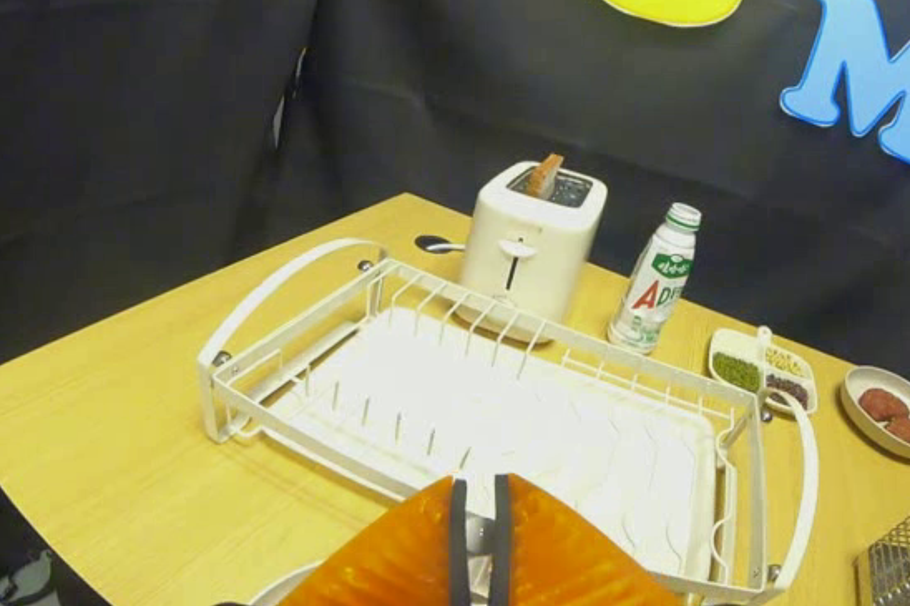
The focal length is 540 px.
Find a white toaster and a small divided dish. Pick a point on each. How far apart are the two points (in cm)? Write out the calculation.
White toaster: pixel (533, 239), depth ≈ 50.9 cm
Small divided dish: pixel (769, 364), depth ≈ 62.9 cm
Offset across the image ≈ 36.5 cm
Depth offset = 62.9 - 50.9 = 12.0 cm
Distance = sqrt(offset across the image^2 + depth offset^2) = sqrt(36.5^2 + 12.0^2) = 38.4 cm
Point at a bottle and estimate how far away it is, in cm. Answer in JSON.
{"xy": [656, 278], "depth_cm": 55.0}
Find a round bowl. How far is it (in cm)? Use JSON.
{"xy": [895, 414], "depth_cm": 56.0}
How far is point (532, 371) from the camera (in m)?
0.513
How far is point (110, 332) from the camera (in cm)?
41.5
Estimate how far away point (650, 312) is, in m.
0.569
